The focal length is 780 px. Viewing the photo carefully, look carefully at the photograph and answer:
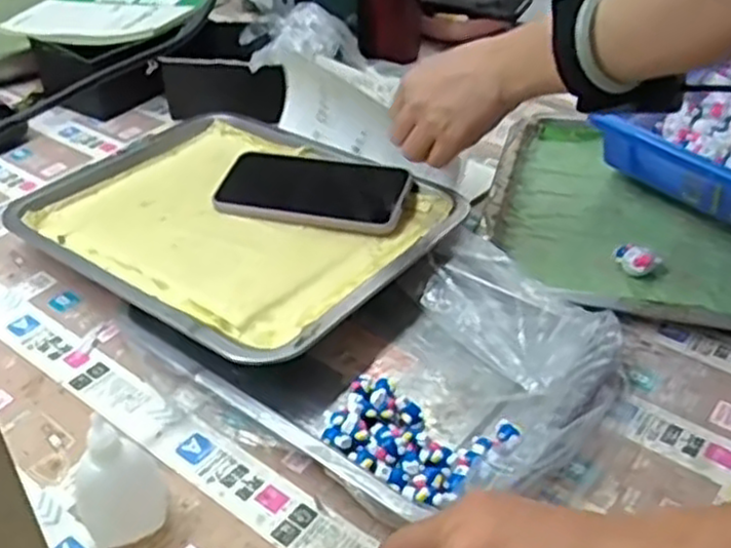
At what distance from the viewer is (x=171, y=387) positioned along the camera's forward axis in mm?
505

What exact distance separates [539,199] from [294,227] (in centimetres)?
21.3

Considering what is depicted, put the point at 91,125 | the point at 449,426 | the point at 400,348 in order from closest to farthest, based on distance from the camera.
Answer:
1. the point at 449,426
2. the point at 400,348
3. the point at 91,125

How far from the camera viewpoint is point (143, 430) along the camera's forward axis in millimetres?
491

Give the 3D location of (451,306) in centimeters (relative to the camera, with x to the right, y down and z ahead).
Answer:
(6.2, 2.3, 56.6)

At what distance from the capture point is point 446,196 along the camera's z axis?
24.98 inches

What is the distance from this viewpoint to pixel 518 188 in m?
0.672

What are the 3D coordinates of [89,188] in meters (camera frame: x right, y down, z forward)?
(-0.241, -0.075, 0.670)

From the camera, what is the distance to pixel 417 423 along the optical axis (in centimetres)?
48.6

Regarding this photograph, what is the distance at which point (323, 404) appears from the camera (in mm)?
513

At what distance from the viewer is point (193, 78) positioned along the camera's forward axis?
2.563ft

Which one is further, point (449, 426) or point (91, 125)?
point (91, 125)

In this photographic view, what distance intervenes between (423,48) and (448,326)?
43.1cm

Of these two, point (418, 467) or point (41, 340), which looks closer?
point (418, 467)

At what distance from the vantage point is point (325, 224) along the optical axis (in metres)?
0.616

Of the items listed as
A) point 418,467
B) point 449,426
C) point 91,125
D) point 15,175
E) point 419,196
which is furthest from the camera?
point 91,125

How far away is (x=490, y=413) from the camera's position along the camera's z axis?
500 millimetres

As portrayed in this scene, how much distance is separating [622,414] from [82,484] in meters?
0.325

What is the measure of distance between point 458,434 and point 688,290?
0.214m

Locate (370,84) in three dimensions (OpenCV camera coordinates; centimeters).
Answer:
(0.4, -16.9, 69.5)

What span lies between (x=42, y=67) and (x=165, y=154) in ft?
0.684

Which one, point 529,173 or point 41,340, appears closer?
point 41,340

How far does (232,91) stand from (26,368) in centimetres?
36.4
